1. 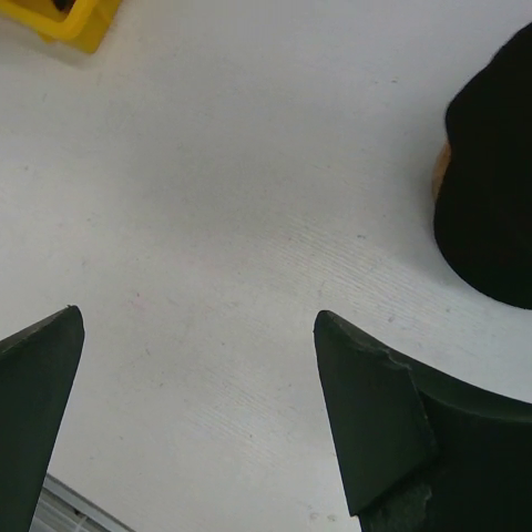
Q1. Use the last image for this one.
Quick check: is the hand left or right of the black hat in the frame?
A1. left

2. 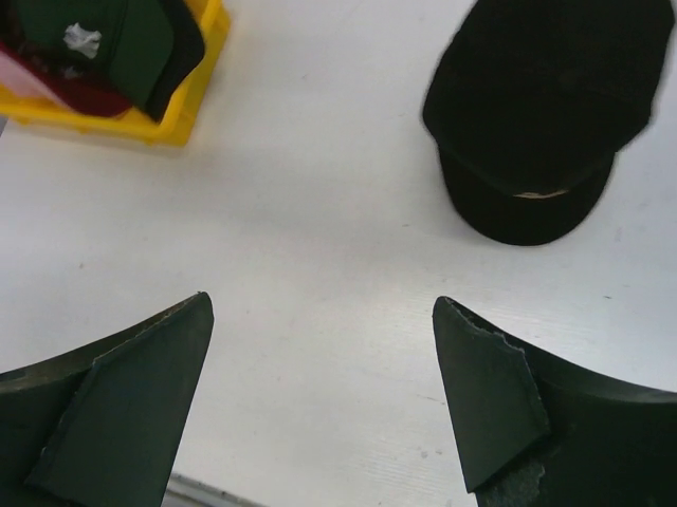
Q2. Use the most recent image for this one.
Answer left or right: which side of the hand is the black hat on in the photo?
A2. right

